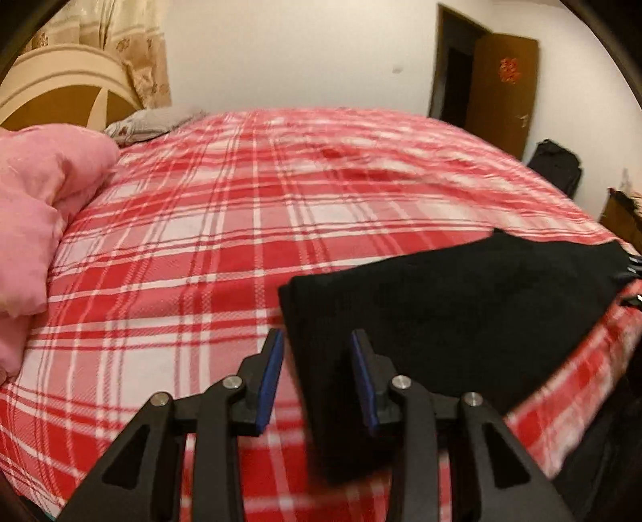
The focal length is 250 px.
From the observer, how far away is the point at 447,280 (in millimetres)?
162

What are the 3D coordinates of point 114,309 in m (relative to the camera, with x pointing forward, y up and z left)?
(0.150, -0.029, 0.162)

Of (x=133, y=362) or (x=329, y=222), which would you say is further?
(x=329, y=222)

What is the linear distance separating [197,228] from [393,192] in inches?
9.92

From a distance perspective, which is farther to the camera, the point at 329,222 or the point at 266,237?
the point at 329,222

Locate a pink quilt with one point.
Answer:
(36, 209)

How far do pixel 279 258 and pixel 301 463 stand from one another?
0.500 feet

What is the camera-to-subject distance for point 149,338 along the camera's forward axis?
0.456 ft

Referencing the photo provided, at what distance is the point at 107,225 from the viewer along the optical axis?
0.23m

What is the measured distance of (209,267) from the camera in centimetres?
19.0

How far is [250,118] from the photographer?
80.4 cm

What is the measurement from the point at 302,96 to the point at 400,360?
89.69 inches

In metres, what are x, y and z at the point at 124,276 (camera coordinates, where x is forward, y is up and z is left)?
(0.176, -0.003, 0.173)

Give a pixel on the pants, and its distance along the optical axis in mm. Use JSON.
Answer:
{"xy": [461, 321], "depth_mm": 141}

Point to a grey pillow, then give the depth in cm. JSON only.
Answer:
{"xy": [153, 121], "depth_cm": 66.9}

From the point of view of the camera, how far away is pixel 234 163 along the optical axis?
378mm

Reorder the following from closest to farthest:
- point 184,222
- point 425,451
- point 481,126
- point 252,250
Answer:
point 425,451 → point 252,250 → point 184,222 → point 481,126

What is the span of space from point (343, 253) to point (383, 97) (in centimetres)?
247.2

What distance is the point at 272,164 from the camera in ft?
1.22

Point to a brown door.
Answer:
[501, 88]

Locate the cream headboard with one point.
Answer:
(60, 80)

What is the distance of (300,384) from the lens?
5.06 inches
